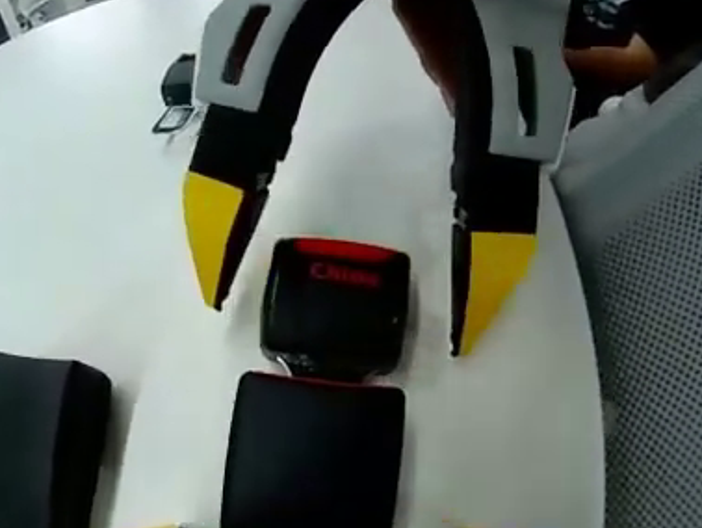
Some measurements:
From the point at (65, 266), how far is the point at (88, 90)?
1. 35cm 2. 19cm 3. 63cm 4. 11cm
2
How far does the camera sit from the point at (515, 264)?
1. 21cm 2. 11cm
2
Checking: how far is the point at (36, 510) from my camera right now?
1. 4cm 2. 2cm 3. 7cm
3
